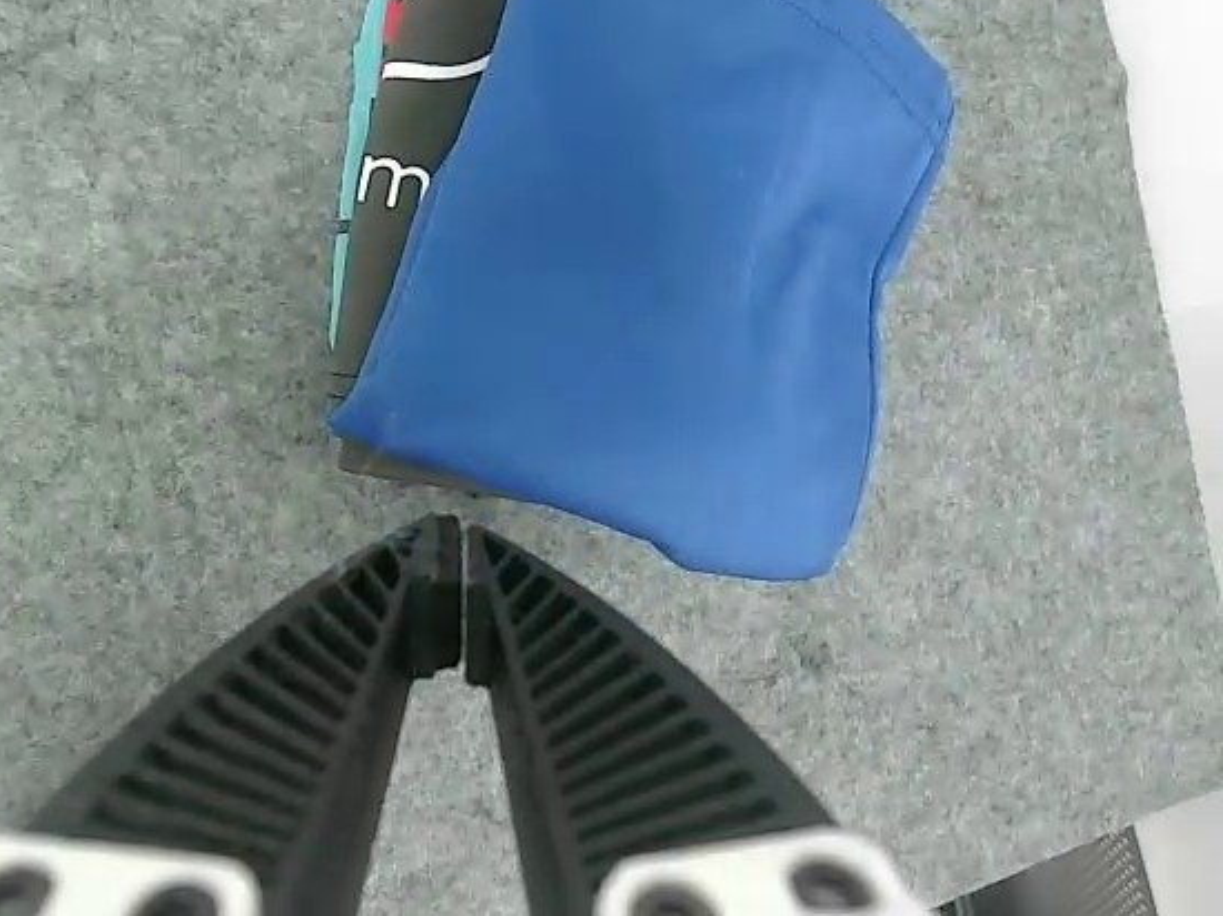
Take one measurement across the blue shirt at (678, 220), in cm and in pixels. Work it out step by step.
Physical size ~ 13.2 cm
Endpoints: (464, 133), (882, 304)
Apparent size = sqrt((882 - 464)**2 + (304 - 133)**2) = 452 px
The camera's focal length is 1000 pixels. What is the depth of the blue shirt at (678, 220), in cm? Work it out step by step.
Depth = focal length * physical size / apparent size = 1000 * 13.2 / 452 = 29.2 cm
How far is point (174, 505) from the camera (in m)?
0.295
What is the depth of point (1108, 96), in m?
0.416
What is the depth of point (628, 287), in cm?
26.4
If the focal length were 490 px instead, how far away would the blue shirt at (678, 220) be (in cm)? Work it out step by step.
Depth = focal length * physical size / apparent size = 490 * 13.2 / 452 = 14.3 cm
